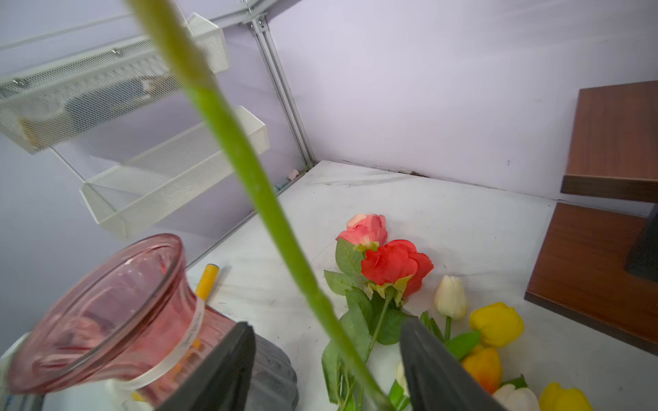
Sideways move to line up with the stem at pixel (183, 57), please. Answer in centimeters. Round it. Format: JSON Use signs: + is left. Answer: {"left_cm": 3}
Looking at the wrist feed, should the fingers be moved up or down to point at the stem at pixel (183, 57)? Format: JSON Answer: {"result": "up"}
